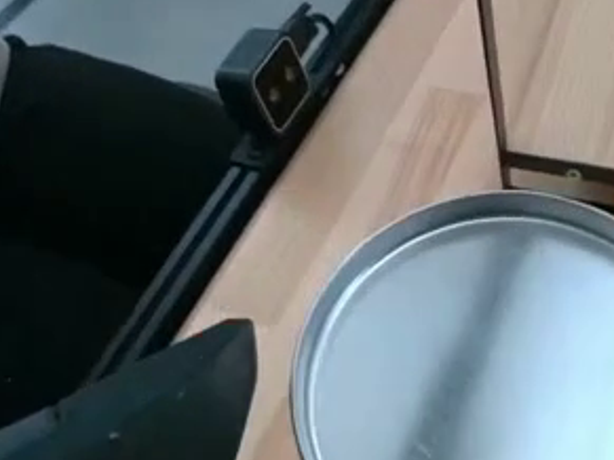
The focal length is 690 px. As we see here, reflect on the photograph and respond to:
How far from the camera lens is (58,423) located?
73 millimetres

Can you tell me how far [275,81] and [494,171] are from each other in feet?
0.439

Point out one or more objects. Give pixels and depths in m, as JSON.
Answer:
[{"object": "top can", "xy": [503, 410], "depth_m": 0.106}]

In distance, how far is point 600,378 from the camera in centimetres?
10.2

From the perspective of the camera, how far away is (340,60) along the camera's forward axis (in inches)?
17.84

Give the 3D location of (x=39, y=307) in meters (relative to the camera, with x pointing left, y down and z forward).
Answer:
(0.169, 0.050, 0.481)

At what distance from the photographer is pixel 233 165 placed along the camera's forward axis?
422mm

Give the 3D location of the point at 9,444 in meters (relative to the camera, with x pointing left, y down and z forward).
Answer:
(0.027, 0.020, 0.070)

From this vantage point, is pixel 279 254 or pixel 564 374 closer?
pixel 564 374

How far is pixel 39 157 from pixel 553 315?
0.465m

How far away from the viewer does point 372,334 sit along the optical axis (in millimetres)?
126

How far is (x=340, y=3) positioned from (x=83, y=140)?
0.204 m

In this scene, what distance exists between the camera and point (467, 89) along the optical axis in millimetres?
411

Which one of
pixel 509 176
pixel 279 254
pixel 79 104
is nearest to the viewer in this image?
pixel 509 176

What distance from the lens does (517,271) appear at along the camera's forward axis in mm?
120

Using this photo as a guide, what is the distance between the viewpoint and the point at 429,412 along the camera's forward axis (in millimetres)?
111

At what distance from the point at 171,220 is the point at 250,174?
0.073 m

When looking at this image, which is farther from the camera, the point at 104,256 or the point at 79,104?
the point at 79,104
